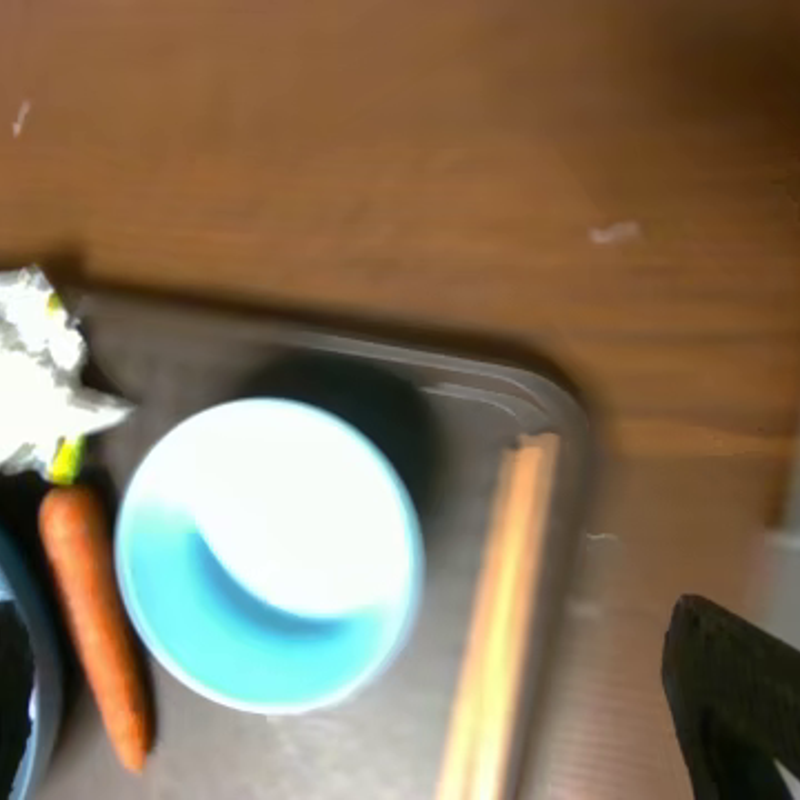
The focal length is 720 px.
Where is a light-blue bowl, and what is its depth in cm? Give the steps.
Pixel: (276, 643)
Endpoints: (268, 398), (268, 712)
Size in pixels = 712 − 398 = 314 px
True size ≈ 12.3 cm
Distance from the camera = focal length × true size ÷ size in pixels = 720 × 12.3 ÷ 314 = 28.2 cm
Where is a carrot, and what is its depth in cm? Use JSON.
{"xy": [74, 523], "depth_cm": 32.6}
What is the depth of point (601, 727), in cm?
29.5
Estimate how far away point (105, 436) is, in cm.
34.9
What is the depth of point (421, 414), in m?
0.31
